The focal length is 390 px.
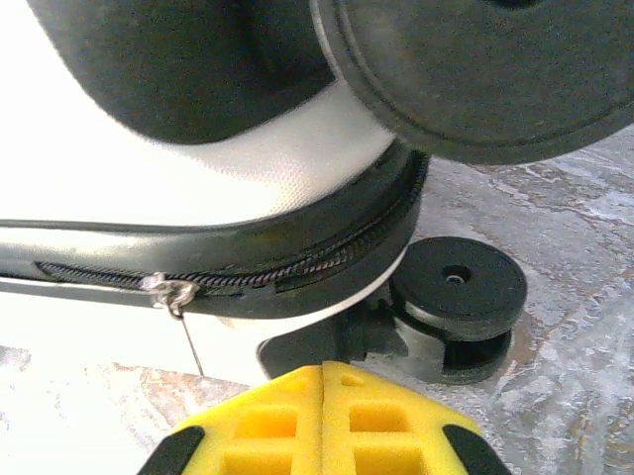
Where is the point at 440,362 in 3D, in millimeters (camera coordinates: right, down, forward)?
(50, 51, 157)

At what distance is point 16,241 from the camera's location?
10.4cm

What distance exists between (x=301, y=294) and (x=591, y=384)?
0.488ft

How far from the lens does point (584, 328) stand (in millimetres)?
187

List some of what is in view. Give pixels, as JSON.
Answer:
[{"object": "zipper band", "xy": [299, 265]}]

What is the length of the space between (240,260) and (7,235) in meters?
0.066

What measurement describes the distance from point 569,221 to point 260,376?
0.672 feet

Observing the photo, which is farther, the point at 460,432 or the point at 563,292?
the point at 563,292

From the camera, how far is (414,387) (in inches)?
7.11

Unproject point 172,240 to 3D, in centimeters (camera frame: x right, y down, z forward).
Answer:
(-3.5, 0.1, 9.4)

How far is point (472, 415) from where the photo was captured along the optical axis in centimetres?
16.8

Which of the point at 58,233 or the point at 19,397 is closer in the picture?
the point at 58,233

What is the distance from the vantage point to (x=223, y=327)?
0.121 m

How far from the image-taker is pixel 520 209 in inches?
9.76

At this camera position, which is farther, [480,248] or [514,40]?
[480,248]

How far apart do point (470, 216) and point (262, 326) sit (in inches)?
7.15

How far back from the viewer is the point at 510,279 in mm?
159

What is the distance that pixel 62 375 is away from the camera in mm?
216
